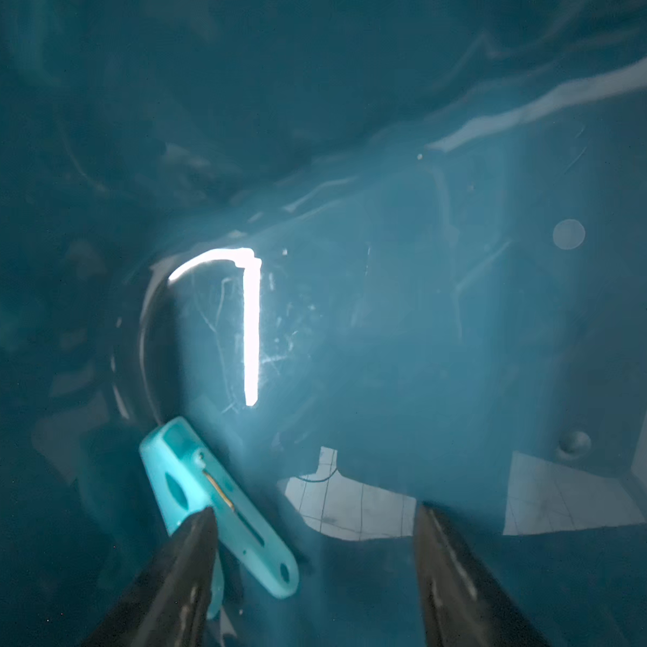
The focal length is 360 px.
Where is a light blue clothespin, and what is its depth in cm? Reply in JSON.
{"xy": [190, 481], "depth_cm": 9.3}
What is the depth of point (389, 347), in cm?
8.7
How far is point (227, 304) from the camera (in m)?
0.093
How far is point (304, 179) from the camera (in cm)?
8.0
